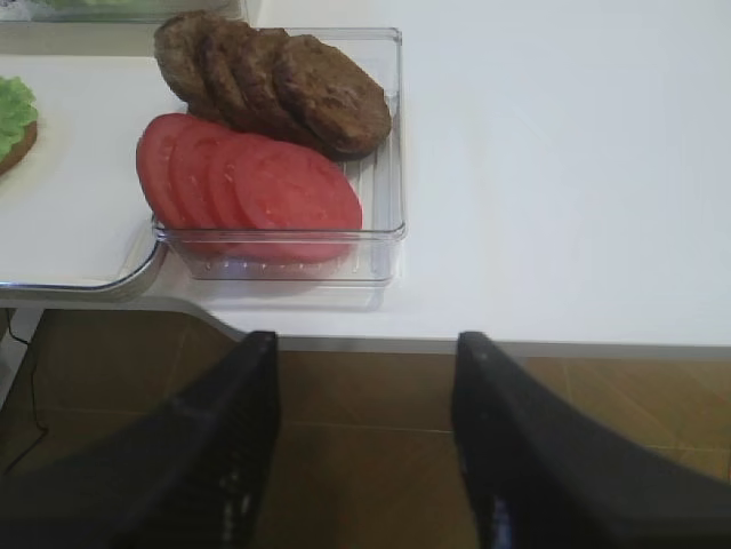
<question>camera-to-spot at 31,173 minus camera-to-spot at 29,303? Answer in millimetres. Reply in plain English.</question>
<answer>Roughly 73 millimetres farther from the camera.</answer>
<question>Range to the spot at 40,288? Answer in millimetres. Reply in plain English.</question>
<answer>292 millimetres, roughly.</answer>
<question>How far would I have to move to get from the spot at 31,173 to the spot at 202,524 in a straight line? Answer in millimetres. Reply in plain English.</question>
<answer>About 381 millimetres.</answer>
<question>camera-to-spot at 382,167 minus camera-to-spot at 202,524? Answer in millimetres. Reply in plain English.</question>
<answer>Close to 310 millimetres.</answer>
